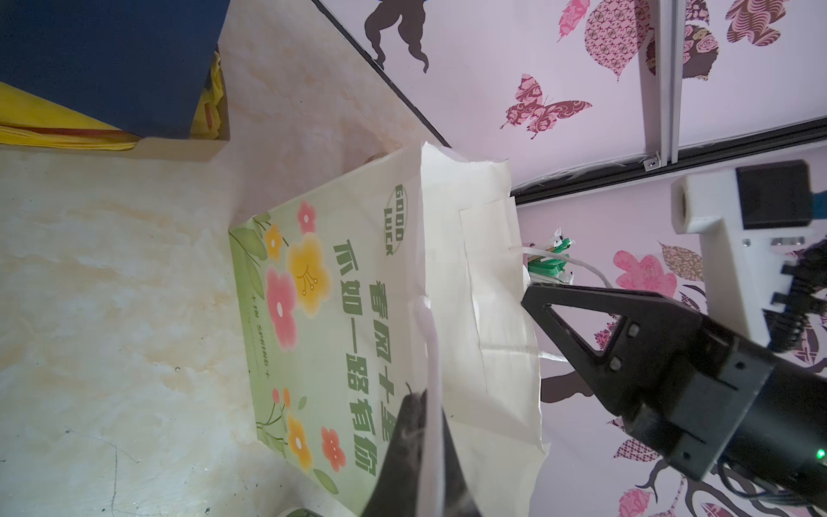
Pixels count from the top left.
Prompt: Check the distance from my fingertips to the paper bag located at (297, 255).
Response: About 16.0cm from the paper bag located at (297, 255).

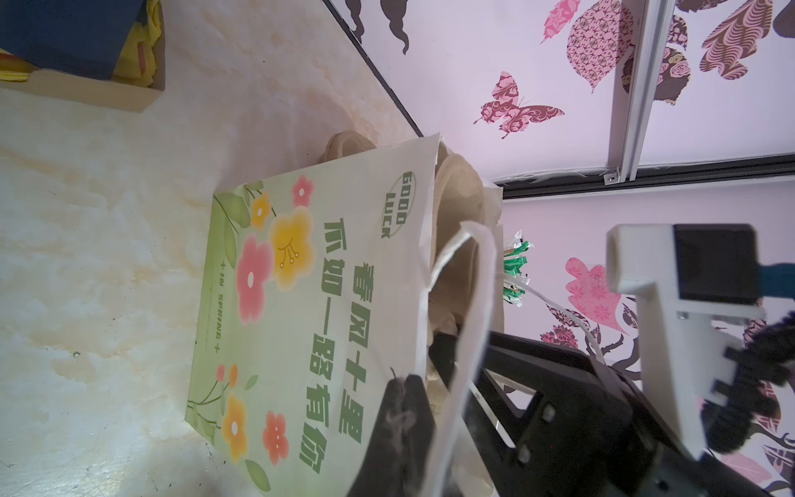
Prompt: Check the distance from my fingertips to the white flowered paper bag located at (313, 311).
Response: About 9.1cm from the white flowered paper bag located at (313, 311).

